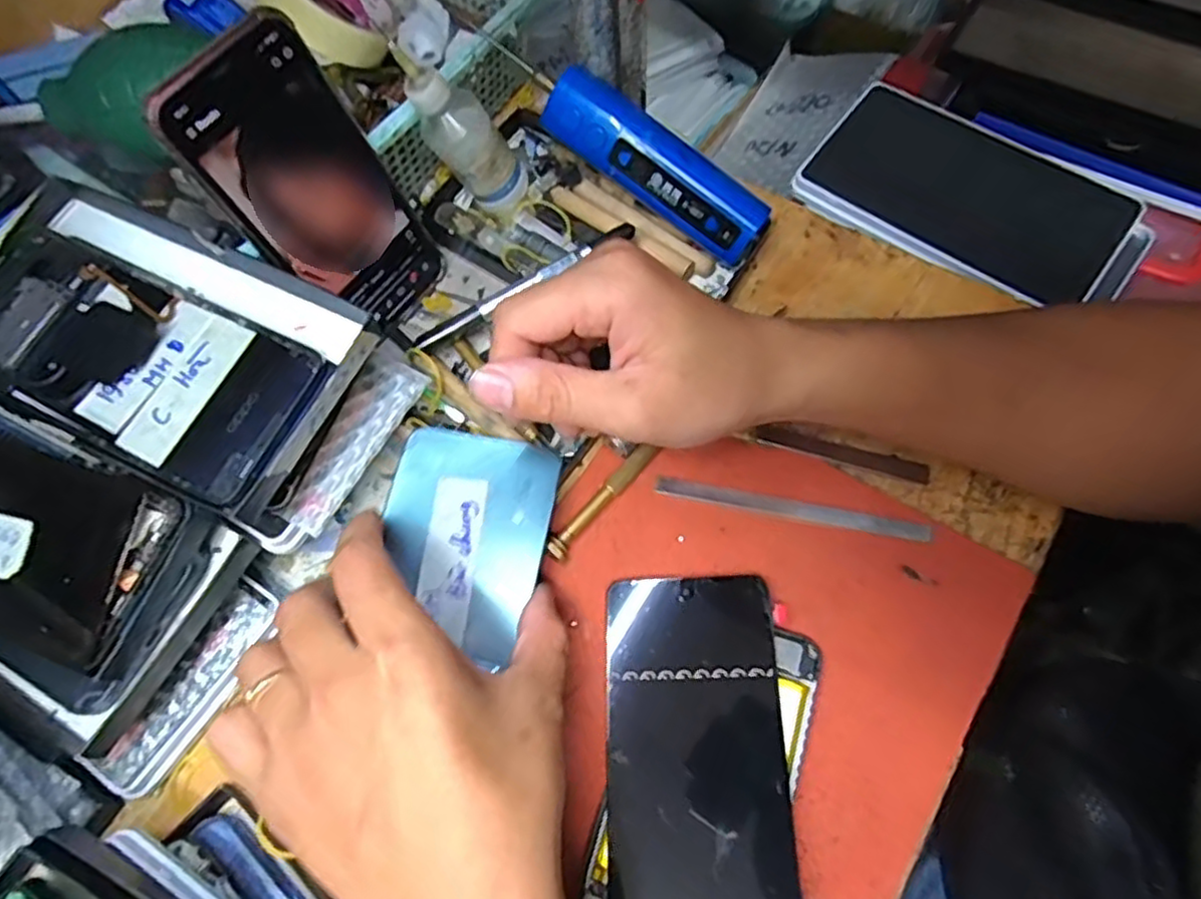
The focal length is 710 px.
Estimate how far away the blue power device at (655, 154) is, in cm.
39.0
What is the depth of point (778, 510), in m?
0.341
